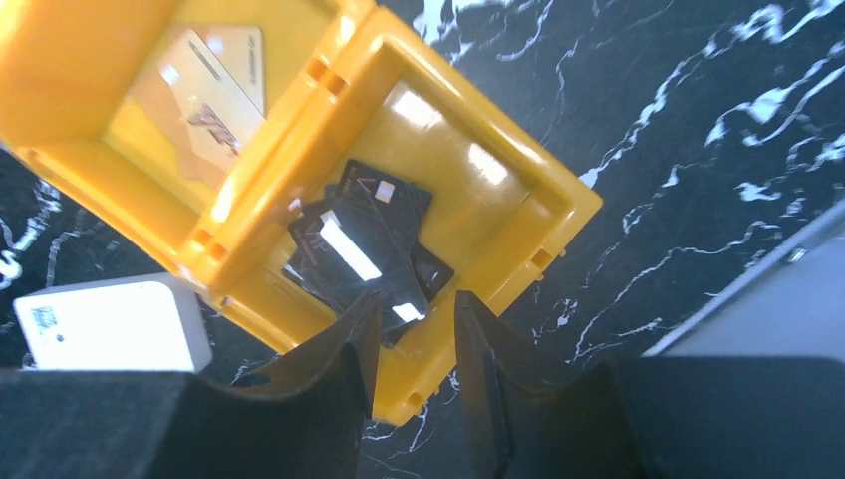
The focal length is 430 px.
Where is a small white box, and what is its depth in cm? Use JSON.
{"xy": [122, 324], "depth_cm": 26.6}
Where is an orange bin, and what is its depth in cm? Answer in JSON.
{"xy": [520, 204], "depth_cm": 25.4}
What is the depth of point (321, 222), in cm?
25.3
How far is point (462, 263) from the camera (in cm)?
26.4
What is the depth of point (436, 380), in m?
0.201
